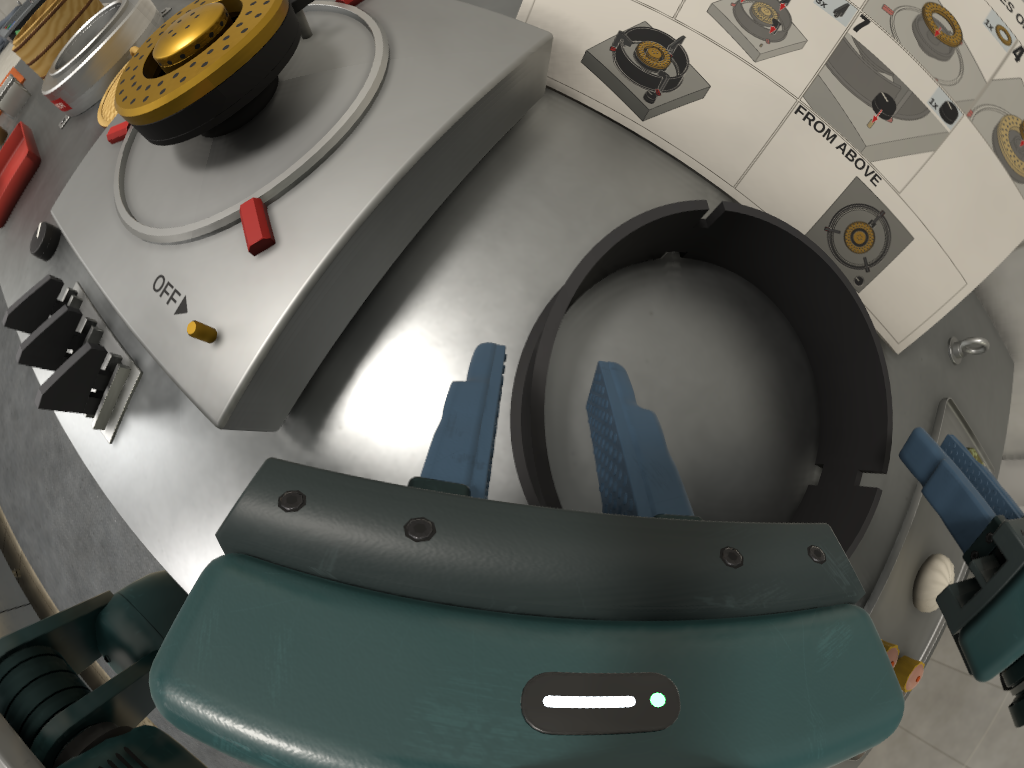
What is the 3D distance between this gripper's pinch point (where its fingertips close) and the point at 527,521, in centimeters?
9.3

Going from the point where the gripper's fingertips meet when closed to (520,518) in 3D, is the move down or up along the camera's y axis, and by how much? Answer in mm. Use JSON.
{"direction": "down", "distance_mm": 23}

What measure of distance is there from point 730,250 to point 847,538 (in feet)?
0.64

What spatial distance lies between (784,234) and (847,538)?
0.599ft

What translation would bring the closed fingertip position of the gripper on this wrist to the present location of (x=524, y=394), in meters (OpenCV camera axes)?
(-0.006, 0.008, 0.071)

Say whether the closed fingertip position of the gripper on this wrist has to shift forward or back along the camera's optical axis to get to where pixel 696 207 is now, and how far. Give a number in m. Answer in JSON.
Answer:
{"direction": "forward", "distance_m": 0.042}

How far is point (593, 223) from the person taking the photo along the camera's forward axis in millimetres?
265

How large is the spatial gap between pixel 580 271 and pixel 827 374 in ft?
0.67

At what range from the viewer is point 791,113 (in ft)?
0.67

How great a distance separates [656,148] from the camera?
27.7 centimetres

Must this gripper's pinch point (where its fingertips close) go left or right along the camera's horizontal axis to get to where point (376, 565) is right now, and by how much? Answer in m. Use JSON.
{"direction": "left", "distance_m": 0.031}

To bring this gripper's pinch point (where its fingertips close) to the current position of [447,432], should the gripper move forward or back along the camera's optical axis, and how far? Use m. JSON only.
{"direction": "back", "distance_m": 0.053}

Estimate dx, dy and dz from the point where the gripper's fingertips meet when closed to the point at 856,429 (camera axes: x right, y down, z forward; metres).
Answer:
(0.215, 0.033, 0.062)

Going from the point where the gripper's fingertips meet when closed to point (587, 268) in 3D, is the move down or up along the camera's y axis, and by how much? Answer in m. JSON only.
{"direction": "up", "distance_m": 0.050}

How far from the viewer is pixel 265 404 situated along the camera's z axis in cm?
19.6

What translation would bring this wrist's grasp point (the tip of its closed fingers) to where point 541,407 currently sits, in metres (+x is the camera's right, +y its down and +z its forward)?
(0.000, 0.013, 0.026)

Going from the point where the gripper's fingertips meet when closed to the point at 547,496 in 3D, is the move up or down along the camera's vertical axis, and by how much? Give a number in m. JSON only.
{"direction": "down", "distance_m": 0.050}

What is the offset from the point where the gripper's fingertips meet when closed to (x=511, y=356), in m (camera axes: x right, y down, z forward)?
(-0.013, -0.014, 0.100)

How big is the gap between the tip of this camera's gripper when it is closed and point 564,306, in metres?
0.05

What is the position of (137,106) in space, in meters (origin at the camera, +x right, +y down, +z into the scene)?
(-0.188, -0.140, 0.119)
